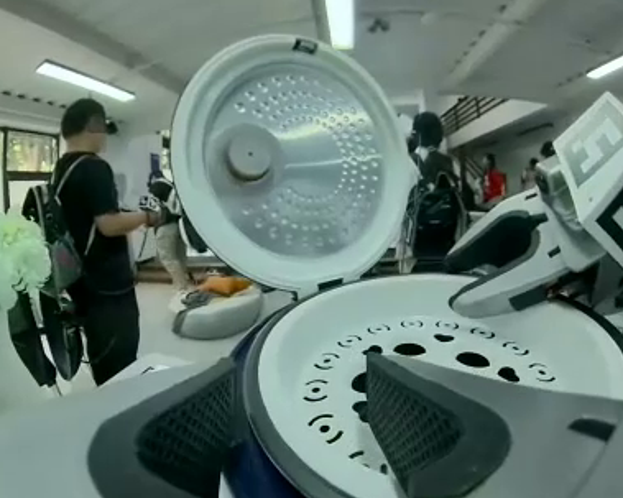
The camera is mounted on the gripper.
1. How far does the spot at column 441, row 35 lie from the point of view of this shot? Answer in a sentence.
The estimated depth of the spot at column 441, row 35 from the camera is 201.4 cm.
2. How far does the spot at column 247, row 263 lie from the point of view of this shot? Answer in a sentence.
The estimated depth of the spot at column 247, row 263 from the camera is 20.9 cm.
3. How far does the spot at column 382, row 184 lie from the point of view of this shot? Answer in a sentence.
The estimated depth of the spot at column 382, row 184 from the camera is 29.1 cm.
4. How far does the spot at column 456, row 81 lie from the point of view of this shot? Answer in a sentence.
The estimated depth of the spot at column 456, row 81 from the camera is 282.2 cm.
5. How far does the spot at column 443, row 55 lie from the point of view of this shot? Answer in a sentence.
The estimated depth of the spot at column 443, row 55 from the camera is 240.9 cm.
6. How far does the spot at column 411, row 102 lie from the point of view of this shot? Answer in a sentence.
The estimated depth of the spot at column 411, row 102 from the camera is 321.9 cm.
